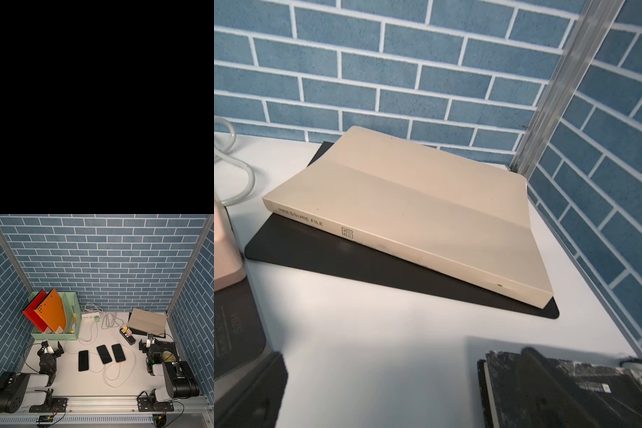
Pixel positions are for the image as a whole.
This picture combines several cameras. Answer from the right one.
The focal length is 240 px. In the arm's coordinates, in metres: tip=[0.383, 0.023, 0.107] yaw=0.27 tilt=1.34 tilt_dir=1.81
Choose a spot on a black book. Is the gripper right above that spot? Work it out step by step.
Black book: pixel (605, 393)
Spot straight below the gripper: (374, 423)
Offset right in the picture: about 0.154 m
Offset up in the picture: about 0.016 m
Picture right, in the arm's axes = (cos(yaw), sin(yaw)) = (cos(0.27), sin(0.27)) = (0.964, 0.267)
Picture up, in the arm's axes = (-sin(yaw), cos(yaw)) = (-0.267, 0.964)
Move = offset right * picture right + offset up * picture up = 0.154 * (0.964, 0.267) + 0.016 * (-0.267, 0.964) = (0.144, 0.057) m
Goal = tip + move = (0.383, 0.023) + (0.144, 0.057) = (0.527, 0.080) m
Length of the move = sqrt(0.144^2 + 0.057^2) = 0.155 m
Lined up (within 0.02 m)? 0.155 >= 0.02, so no
